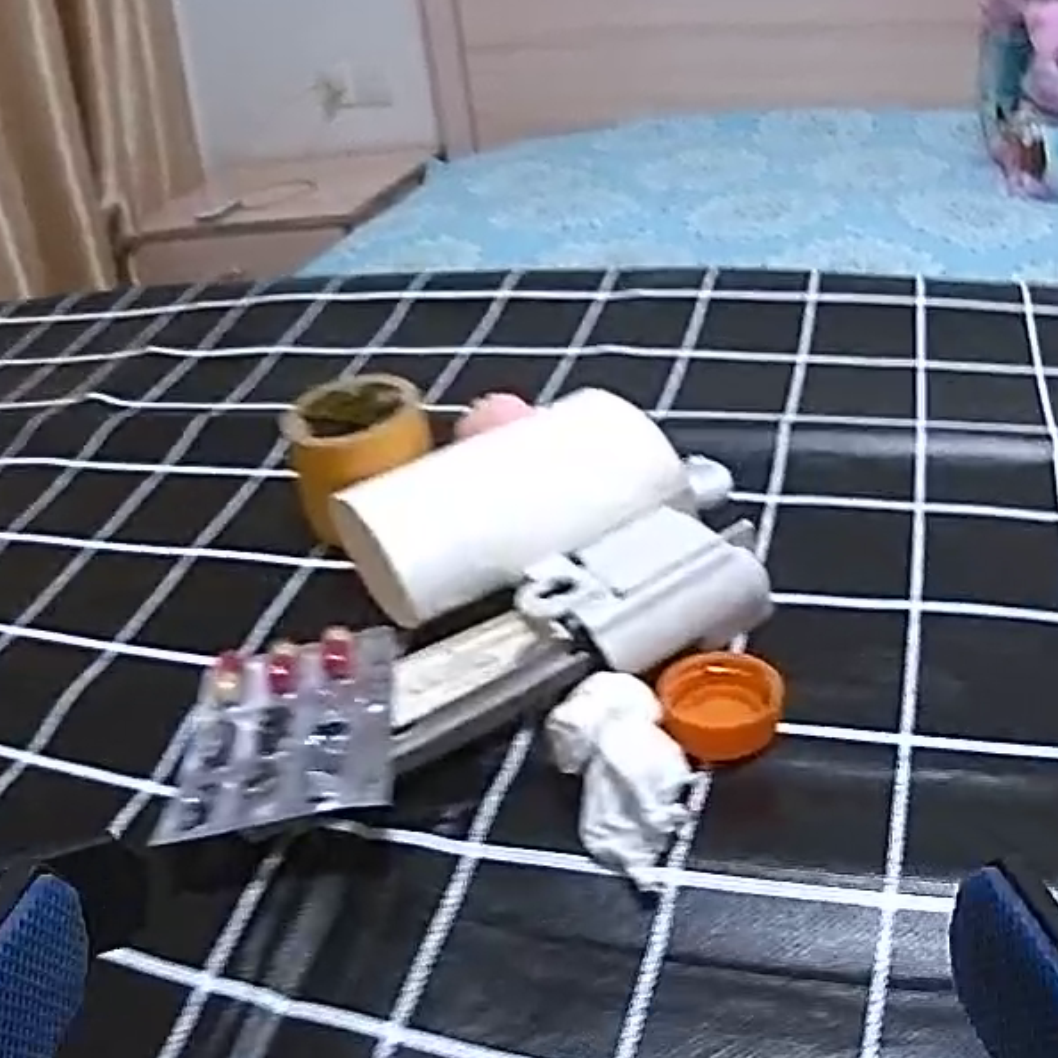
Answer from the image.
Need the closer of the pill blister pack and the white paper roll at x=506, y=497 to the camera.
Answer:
the pill blister pack
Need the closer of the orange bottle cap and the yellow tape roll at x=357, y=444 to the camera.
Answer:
the orange bottle cap
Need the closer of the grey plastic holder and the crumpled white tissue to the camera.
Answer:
the crumpled white tissue
